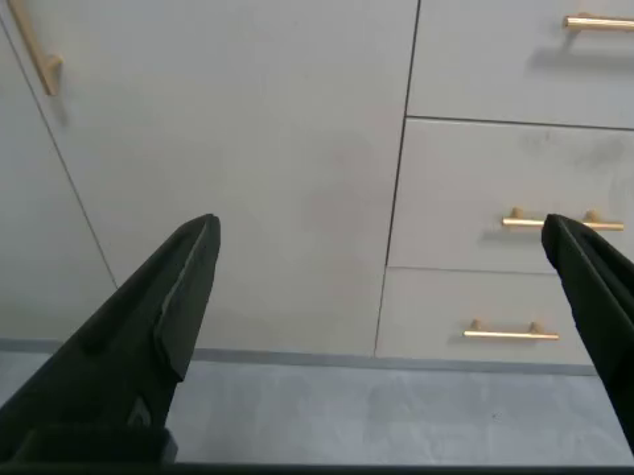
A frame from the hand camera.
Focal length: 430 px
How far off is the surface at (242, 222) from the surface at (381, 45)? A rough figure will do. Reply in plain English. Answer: The 3D distance between the surface at (381, 45) and the surface at (242, 222) comes to 33 cm.
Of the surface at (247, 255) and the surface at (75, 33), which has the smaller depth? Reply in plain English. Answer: Of the surface at (247, 255) and the surface at (75, 33), the camera is closer to the surface at (75, 33).
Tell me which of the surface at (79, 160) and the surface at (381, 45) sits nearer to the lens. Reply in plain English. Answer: Comparing the surface at (79, 160) and the surface at (381, 45), the smaller distance from the camera belongs to the surface at (381, 45).
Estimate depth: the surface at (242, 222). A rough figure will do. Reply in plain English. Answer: The picture puts the surface at (242, 222) at a depth of 67 cm.
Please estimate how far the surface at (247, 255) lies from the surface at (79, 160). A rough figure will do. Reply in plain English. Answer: The surface at (247, 255) and the surface at (79, 160) sit about 27 cm from each other.
